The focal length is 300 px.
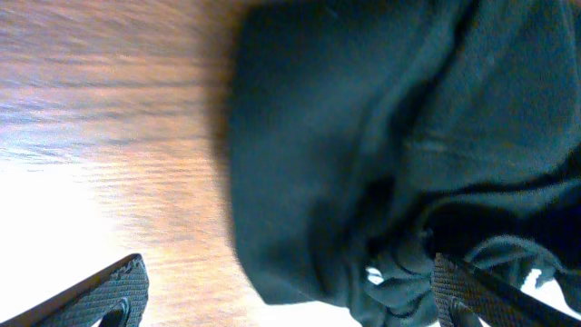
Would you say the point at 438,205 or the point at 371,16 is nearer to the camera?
the point at 371,16

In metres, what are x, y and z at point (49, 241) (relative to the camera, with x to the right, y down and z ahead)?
(-0.101, 0.032, 0.122)

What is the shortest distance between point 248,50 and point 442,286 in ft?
0.325

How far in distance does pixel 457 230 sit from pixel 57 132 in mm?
167

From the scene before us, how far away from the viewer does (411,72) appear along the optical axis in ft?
0.345

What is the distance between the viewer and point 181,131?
117 millimetres

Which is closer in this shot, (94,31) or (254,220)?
(94,31)

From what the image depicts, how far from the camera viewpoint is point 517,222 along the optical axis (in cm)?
15.0

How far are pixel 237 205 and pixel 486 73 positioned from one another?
11.4cm

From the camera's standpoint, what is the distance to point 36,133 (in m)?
0.103

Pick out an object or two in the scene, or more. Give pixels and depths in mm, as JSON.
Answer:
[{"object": "clothes", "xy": [381, 136], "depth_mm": 126}]

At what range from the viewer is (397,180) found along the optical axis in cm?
13.0

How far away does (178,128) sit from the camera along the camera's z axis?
0.116 metres

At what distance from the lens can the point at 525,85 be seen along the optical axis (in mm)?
112

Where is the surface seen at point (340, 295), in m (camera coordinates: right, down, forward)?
(0.026, 0.070, 0.156)

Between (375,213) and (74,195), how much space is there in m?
0.131

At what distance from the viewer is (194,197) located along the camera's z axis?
0.131m

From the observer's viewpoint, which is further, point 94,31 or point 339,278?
point 339,278
